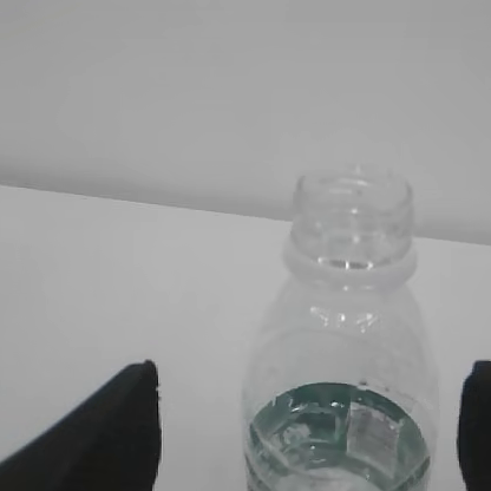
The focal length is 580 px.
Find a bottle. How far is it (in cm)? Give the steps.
Pixel: (365, 377)
Edges: (249, 367), (432, 367)
Size in the image = 432 - 249 = 183 px
Real size: about 10.4 cm
Distance from the camera = focal length * real size / size in the image = 580 * 10.4 / 183 = 33.0 cm
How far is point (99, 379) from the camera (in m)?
0.319
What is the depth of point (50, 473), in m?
0.078
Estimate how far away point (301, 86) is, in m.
0.418
